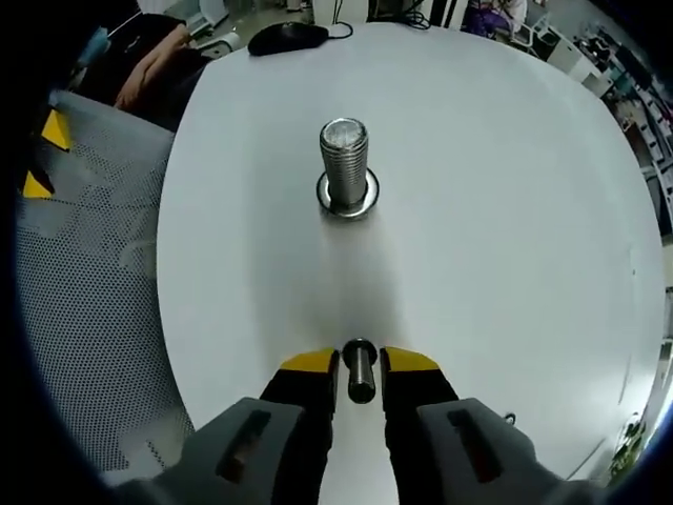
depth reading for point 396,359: 87 mm
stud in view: Yes
